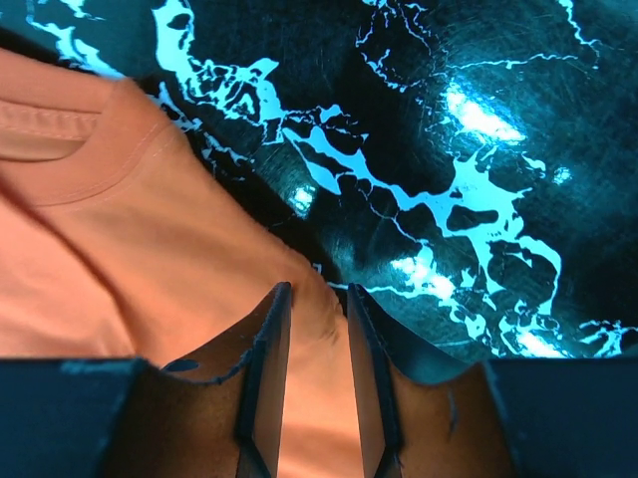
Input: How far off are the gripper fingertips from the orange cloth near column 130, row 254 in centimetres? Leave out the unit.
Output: 8.6
